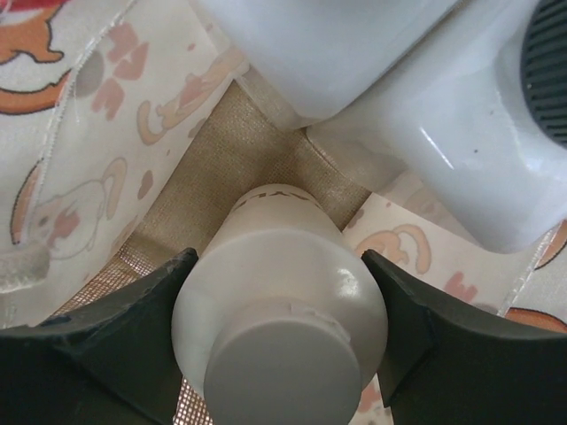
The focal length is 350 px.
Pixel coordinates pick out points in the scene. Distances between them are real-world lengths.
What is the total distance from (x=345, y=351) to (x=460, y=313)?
1.10 inches

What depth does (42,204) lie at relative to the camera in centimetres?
10.0

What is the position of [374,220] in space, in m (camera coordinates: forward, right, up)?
(0.211, 0.055, -0.004)

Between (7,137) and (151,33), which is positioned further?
(151,33)

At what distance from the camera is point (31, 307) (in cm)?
11.4

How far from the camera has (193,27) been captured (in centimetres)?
12.6

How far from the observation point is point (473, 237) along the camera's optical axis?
0.08 meters

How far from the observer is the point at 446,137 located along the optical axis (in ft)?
0.22

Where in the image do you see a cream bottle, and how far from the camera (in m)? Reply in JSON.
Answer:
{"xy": [283, 301], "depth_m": 0.084}

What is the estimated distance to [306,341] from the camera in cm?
7.7

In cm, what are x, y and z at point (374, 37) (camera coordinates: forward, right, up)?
(6.1, 1.6, 3.2)

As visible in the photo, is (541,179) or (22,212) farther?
(22,212)

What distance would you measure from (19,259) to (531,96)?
0.400ft

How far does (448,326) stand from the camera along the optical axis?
2.81 inches

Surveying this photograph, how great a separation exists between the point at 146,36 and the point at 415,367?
11.9 cm

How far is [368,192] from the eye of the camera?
0.23 m

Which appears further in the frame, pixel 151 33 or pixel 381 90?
pixel 151 33
